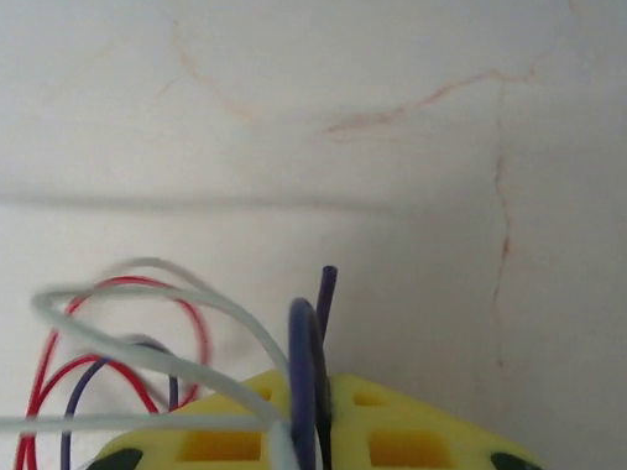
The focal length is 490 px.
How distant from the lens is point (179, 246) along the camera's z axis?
4.43 inches

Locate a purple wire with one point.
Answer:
[304,372]

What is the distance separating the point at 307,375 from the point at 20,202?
89 millimetres

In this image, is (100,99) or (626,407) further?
(100,99)

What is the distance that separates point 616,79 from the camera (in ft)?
0.31

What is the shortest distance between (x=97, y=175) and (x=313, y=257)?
57 mm

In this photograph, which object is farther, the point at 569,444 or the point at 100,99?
the point at 100,99

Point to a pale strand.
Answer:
(152, 354)

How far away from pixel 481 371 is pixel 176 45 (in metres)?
0.10

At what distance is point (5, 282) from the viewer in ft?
0.40

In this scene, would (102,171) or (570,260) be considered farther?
(102,171)

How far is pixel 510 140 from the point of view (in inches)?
3.84

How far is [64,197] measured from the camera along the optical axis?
119mm

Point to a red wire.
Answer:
[41, 395]

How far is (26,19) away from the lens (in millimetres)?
120

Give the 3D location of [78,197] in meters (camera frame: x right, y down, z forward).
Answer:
(-0.058, -0.009, 0.118)

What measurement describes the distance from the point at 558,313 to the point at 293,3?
86 millimetres

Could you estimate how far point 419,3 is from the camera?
0.10 metres

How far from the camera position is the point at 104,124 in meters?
0.12

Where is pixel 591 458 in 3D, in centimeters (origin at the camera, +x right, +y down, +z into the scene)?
(5.4, 4.3, 9.5)
